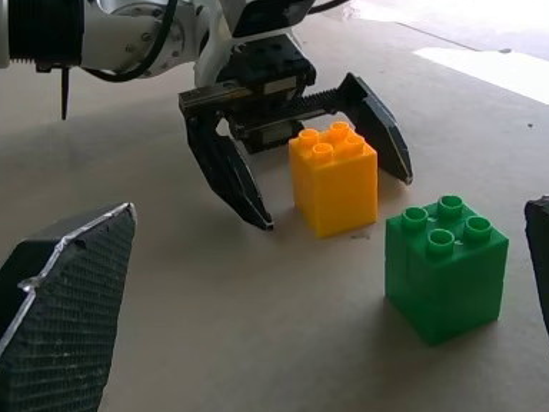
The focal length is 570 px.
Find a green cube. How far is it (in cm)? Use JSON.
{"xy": [445, 255], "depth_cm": 18.8}
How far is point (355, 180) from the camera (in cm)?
25.7
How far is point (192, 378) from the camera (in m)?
0.197
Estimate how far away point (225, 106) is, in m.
0.295
